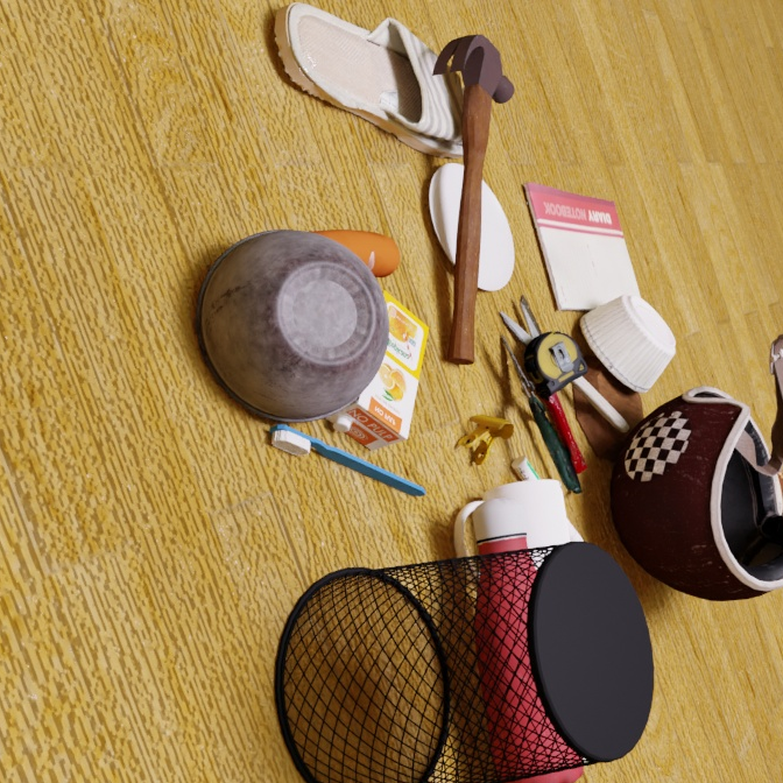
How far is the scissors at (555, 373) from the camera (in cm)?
113.6
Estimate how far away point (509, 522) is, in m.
0.928
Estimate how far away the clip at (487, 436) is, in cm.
99.3
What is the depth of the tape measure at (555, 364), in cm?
110.2
